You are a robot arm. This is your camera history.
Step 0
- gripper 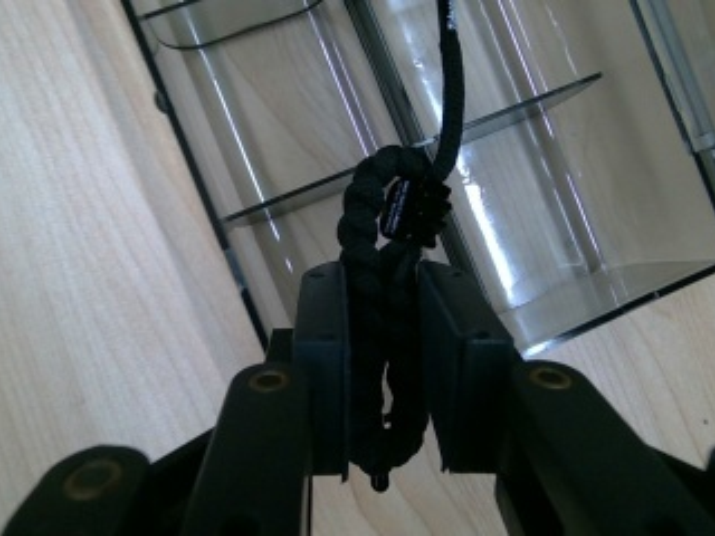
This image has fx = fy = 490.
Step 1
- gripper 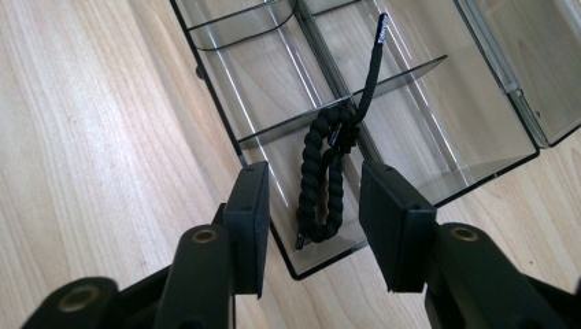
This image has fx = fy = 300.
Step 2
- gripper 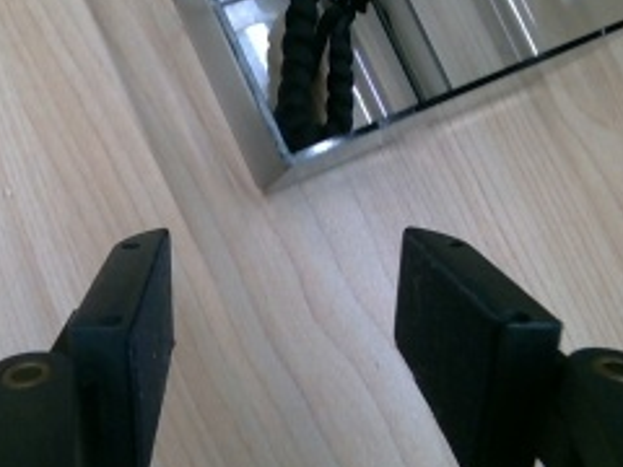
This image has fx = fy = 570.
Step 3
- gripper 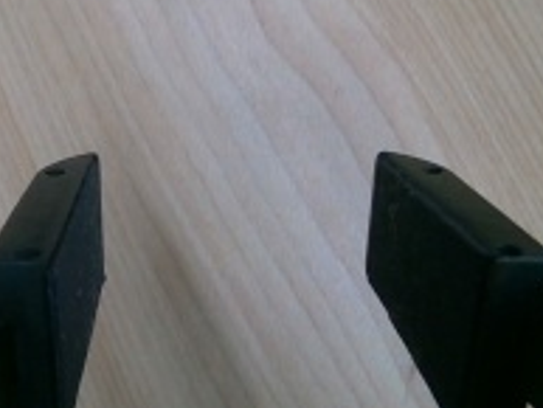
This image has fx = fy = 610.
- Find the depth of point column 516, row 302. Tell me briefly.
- Estimated at 7.5 centimeters.
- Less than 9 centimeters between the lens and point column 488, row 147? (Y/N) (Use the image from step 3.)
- N
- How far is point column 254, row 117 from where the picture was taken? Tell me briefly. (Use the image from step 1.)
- Close to 16.5 centimeters.
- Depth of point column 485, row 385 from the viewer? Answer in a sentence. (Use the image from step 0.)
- Point column 485, row 385 sits about 7.5 centimeters away.
